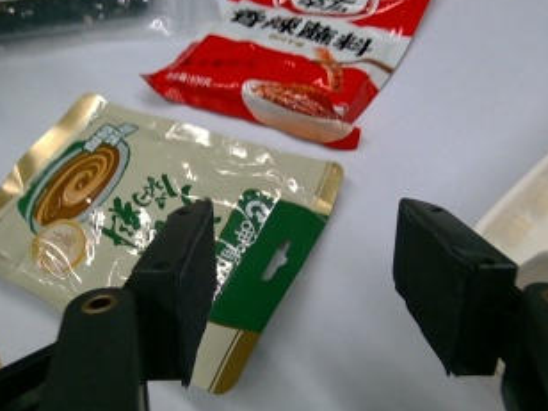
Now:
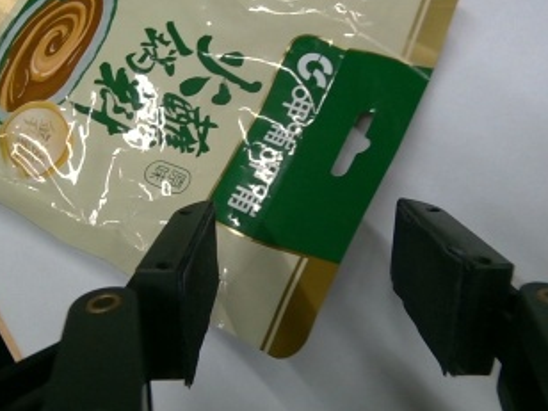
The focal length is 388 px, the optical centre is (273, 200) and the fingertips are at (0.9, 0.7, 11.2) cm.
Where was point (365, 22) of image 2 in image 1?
[289, 183]
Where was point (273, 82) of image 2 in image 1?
[229, 217]
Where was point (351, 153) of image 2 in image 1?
[275, 266]
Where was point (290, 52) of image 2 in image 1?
[242, 199]
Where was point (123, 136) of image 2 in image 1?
[124, 247]
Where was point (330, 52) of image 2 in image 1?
[266, 200]
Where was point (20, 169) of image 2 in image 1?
[43, 267]
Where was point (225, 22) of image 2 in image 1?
[200, 177]
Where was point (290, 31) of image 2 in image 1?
[242, 185]
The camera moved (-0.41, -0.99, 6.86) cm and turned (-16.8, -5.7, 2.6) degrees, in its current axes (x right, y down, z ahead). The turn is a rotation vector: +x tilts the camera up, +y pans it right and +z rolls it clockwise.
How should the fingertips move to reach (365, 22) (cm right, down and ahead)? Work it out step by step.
Match in image 1: (289, 183)
Lens distortion: small
With the camera's turn undone = (289, 183) rotated by (16.8, 5.7, -2.6) degrees = (327, 62)
Parallax in y = 62 - 22 = 40 px
Pixels from centre = 62 - 200 = -138 px
Depth = (focal length * move down - pixels from centre * move ahead) / parallax = (388 * (-0.99) - (-138) * 6.86) / 40 = (-384.12 - (-946.68)) / 40 = 562.56 / 40 = 14.1 cm
Right of the camera = (x - centre x) * depth / focal length = (365 - 273) * 14.1 / 388 = 3.3 cm
Down from the camera = (y - centre y) * depth / focal length = (22 - 200) * 14.1 / 388 = -6.5 cm
From the fingertips = (right, down, depth) - fingertips = (3.3, -6.5, 14.1) - (0.9, 0.7, 11.2) = (2.4, -7.2, 2.9) cm
Between the fingers? no
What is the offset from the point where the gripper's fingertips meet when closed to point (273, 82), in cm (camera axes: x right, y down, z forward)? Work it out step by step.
Match in image 1: (229, 217)
Lens distortion: small
With the camera's turn undone = (229, 217) rotated by (16.8, 5.7, -2.6) degrees = (266, 103)
Parallax in y = 103 - 82 = 21 px
Pixels from centre = 103 - 200 = -97 px
Depth = (focal length * move down - pixels from centre * move ahead) / parallax = (388 * (-0.99) - (-97) * 6.86) / 21 = (-384.12 - (-665.42)) / 21 = 281.3 / 21 = 13.4 cm
Right of the camera = (x - centre x) * depth / focal length = (273 - 273) * 13.4 / 388 = 0.0 cm
Down from the camera = (y - centre y) * depth / focal length = (82 - 200) * 13.4 / 388 = -4.1 cm
From the fingertips = (right, down, depth) - fingertips = (0.0, -4.1, 13.4) - (0.9, 0.7, 11.2) = (-0.9, -4.8, 2.2) cm
Between the fingers? no
